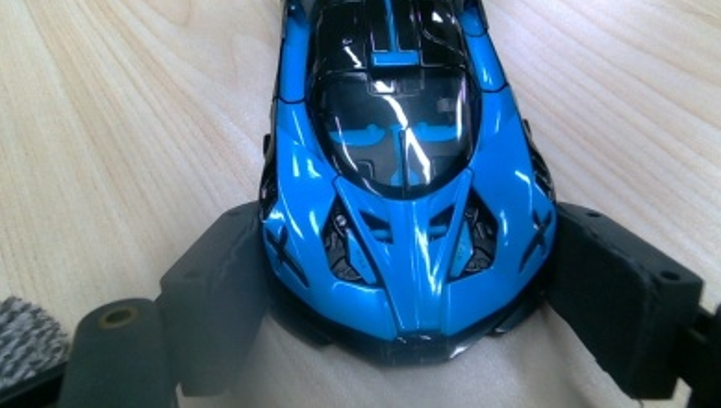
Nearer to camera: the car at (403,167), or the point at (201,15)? car at (403,167)
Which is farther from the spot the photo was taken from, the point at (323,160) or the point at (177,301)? point at (323,160)
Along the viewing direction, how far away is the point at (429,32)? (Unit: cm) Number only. 8.9
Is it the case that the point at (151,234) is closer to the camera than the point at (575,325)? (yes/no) No
